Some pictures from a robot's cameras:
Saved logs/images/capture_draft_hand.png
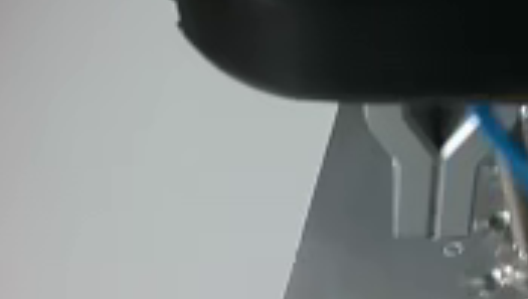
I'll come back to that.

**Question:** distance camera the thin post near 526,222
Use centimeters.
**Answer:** 23.6 cm.

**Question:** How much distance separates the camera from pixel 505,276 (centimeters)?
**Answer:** 25.4 cm.

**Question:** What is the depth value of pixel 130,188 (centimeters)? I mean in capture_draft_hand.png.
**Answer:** 32.4 cm.

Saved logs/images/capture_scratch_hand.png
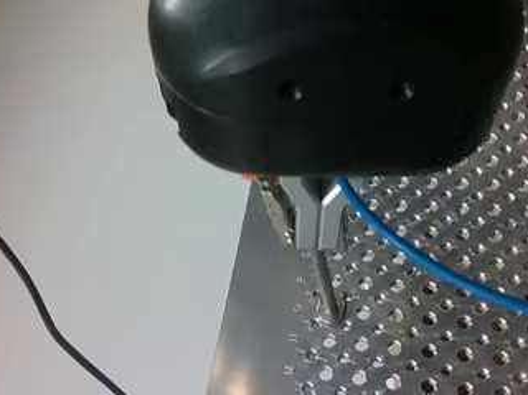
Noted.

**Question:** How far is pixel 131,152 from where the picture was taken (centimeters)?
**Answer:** 42.8 cm.

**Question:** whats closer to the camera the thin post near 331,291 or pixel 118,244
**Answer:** The thin post near 331,291.

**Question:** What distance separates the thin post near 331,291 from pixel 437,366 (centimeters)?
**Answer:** 7.9 cm.

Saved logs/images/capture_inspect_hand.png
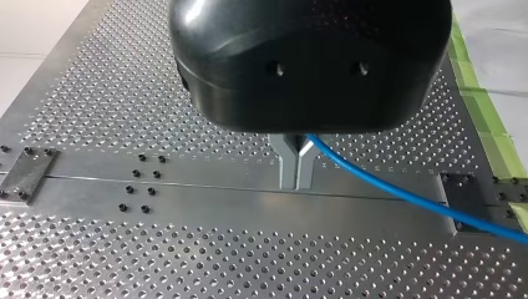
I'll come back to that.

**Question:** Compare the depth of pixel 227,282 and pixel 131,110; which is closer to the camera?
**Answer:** Pixel 227,282.

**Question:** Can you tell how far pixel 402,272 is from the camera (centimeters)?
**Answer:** 46.8 cm.

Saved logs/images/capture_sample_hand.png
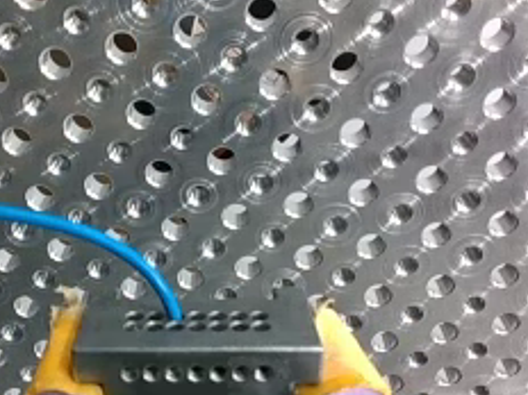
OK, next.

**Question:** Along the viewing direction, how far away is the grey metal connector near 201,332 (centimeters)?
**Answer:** 11.5 cm.

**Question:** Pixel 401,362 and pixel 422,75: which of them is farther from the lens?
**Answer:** Pixel 401,362.

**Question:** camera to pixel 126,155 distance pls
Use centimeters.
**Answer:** 21.0 cm.

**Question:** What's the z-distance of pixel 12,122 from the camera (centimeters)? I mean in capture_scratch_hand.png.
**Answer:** 47.6 cm.

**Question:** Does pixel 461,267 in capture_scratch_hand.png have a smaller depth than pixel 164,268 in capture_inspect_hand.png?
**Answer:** Yes.

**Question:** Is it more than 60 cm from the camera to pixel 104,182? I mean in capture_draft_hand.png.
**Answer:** No.

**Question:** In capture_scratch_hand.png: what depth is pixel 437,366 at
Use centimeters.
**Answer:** 28.9 cm.

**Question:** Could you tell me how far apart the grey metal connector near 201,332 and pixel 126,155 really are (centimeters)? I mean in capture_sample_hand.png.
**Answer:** 10.7 cm.

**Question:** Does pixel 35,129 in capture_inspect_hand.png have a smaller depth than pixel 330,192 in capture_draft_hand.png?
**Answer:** No.

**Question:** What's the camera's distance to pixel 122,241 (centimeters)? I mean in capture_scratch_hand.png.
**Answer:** 38.2 cm.

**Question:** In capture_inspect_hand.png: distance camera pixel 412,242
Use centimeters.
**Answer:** 49.3 cm.

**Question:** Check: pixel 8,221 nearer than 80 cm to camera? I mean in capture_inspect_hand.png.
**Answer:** Yes.

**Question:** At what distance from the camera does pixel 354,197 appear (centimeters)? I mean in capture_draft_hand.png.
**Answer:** 28.7 cm.

